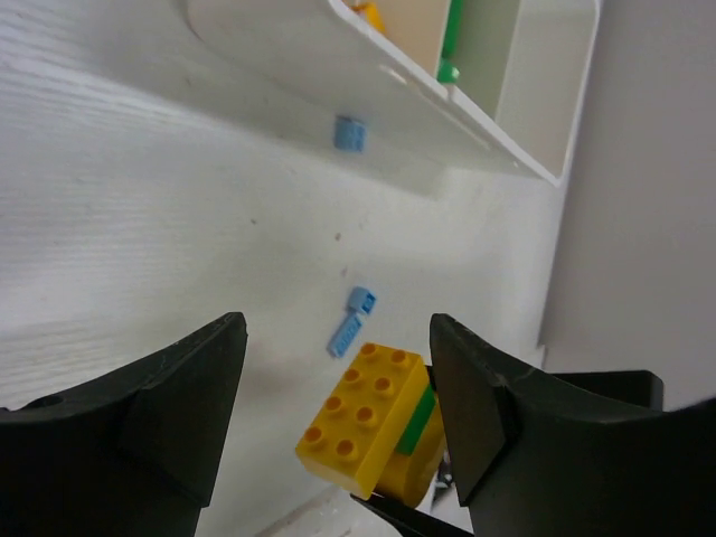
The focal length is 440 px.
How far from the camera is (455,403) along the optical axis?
0.113m

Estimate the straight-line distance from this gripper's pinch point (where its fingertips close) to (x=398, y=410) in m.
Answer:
0.061

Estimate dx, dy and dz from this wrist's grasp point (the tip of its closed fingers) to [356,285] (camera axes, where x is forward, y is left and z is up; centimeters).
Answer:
(16.7, -0.3, 0.8)

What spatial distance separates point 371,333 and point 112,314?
200mm

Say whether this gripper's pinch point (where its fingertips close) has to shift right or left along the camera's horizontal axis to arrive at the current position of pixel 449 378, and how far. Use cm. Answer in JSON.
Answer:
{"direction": "right", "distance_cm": 3.0}

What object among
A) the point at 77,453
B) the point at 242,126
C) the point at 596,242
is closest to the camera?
the point at 77,453

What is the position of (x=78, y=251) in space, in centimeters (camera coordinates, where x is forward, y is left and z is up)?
(17.0, 11.1, 0.9)

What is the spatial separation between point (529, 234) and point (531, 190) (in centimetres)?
6.3

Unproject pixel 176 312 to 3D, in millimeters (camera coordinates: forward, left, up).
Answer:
(209, 88, -18)

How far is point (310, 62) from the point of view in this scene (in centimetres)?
18.0

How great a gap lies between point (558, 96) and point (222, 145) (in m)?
0.270

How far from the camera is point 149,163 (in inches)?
7.28

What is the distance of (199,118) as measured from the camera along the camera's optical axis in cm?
19.8

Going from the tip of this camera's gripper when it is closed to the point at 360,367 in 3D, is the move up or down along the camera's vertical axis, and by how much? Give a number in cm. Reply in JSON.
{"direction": "down", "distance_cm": 2.6}

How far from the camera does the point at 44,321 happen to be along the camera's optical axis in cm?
16.6

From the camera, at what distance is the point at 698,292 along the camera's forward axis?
2.133 ft

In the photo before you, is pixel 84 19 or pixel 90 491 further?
pixel 84 19

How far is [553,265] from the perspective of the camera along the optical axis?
77.7 cm

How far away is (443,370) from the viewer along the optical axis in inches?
5.06

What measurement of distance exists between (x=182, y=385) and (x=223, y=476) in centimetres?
18.9

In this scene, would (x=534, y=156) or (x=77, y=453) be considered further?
(x=534, y=156)

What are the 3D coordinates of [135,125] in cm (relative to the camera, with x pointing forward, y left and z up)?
(17.8, 9.2, 6.1)

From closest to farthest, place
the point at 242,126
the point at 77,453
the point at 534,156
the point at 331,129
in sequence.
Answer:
the point at 77,453, the point at 242,126, the point at 331,129, the point at 534,156

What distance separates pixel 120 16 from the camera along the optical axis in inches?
6.50

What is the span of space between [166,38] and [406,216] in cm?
21.4
